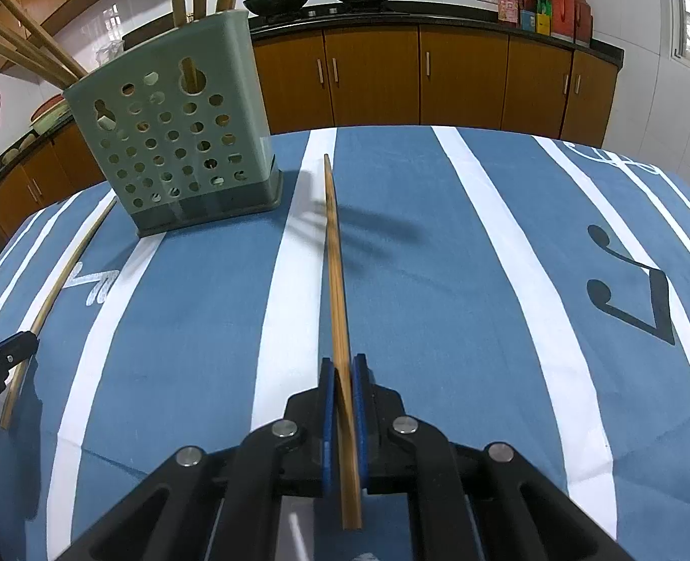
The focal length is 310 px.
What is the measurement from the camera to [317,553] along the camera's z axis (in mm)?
79

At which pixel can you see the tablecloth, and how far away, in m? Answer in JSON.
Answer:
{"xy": [495, 316], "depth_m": 0.141}

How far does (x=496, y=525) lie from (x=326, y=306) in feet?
0.408

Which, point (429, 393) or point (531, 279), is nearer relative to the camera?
point (429, 393)

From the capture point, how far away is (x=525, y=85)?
104.4 cm

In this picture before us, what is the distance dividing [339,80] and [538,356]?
4.227 feet

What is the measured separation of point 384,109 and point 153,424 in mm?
1368

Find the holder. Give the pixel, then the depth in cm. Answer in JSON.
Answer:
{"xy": [173, 130], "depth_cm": 16.0}

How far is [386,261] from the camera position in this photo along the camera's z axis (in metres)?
0.172

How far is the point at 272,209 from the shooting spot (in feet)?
0.711

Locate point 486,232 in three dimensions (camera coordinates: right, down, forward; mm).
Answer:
(91, -32, 183)

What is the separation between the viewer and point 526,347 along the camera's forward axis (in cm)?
12.8

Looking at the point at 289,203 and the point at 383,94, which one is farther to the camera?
the point at 383,94

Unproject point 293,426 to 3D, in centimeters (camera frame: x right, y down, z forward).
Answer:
(-1.4, 3.9, 7.5)

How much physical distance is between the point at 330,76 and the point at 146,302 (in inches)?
48.63

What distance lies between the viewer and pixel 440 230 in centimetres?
18.7

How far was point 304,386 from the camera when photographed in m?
0.127

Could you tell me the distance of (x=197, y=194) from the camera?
200mm

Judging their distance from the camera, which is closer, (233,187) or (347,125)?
(233,187)
